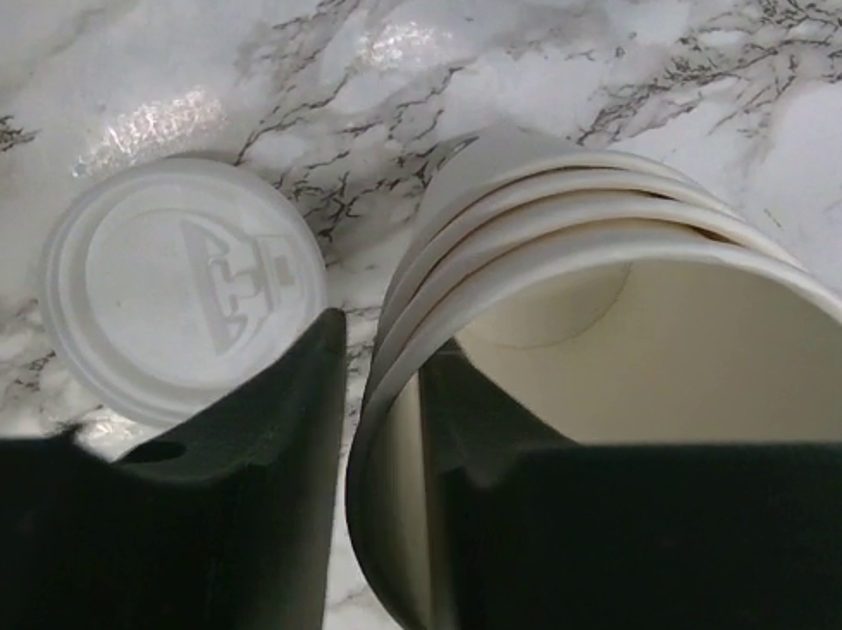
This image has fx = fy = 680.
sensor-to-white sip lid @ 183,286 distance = 230 mm
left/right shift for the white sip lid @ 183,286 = left 71 mm
